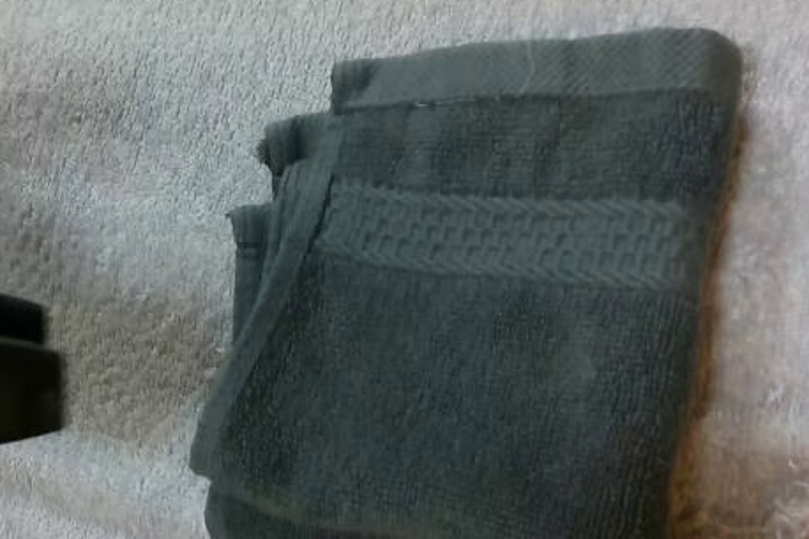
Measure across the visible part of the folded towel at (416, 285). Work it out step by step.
Real size ≈ 15.8 cm
Endpoints: (236, 256), (700, 331)
Size in pixels = √((700 - 236)² + (331 - 256)²) = 470 px
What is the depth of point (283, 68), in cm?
39.3
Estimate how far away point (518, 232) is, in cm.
32.0
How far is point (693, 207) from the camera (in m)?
0.30
